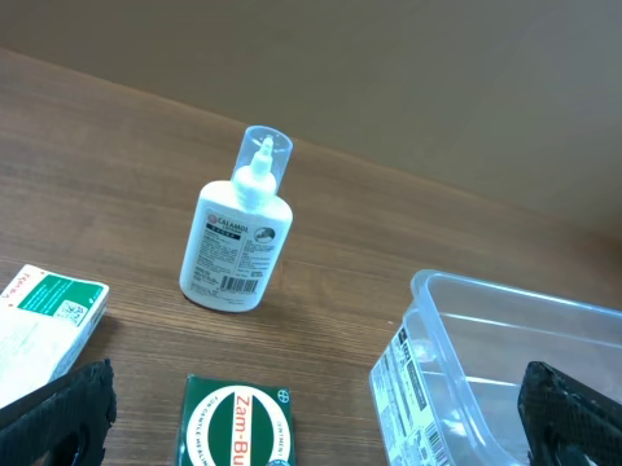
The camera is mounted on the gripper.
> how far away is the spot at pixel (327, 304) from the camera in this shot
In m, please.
Estimated at 0.362 m.
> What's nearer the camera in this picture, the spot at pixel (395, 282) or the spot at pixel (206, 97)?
I'd say the spot at pixel (395, 282).
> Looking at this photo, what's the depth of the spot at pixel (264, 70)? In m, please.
0.547 m from the camera.
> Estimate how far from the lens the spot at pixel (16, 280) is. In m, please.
Maybe 0.244 m.
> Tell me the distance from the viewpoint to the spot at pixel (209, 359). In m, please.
Its depth is about 0.281 m.
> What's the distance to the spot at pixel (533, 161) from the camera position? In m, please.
Roughly 0.664 m.
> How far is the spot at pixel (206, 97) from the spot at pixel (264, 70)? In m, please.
Estimated: 0.086 m.
